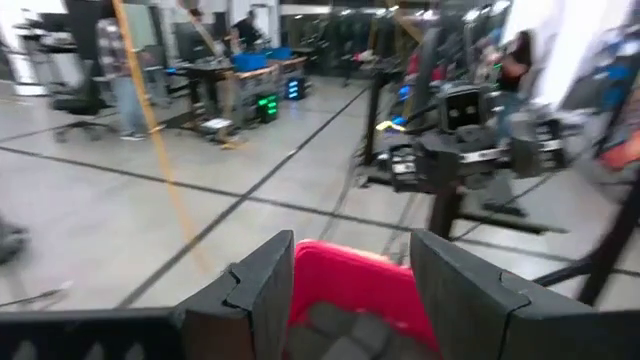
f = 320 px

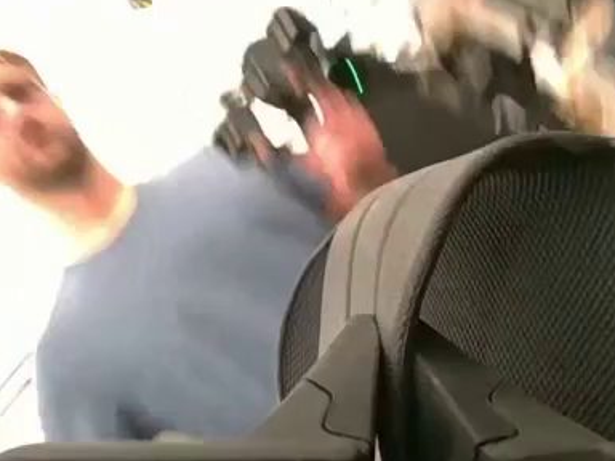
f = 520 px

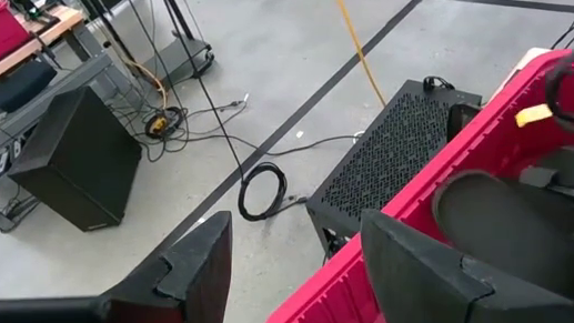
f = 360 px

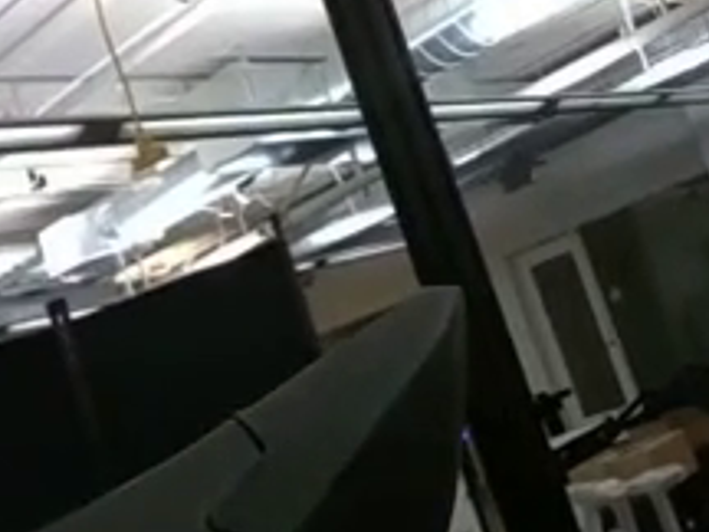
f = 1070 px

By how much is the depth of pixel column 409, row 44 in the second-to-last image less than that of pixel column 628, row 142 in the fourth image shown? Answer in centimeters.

324

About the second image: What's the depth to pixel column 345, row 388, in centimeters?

7

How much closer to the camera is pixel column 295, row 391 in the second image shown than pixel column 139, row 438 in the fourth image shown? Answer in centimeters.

215

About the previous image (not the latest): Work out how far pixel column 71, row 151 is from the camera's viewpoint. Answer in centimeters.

184

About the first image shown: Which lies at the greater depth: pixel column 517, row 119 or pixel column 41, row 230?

pixel column 41, row 230

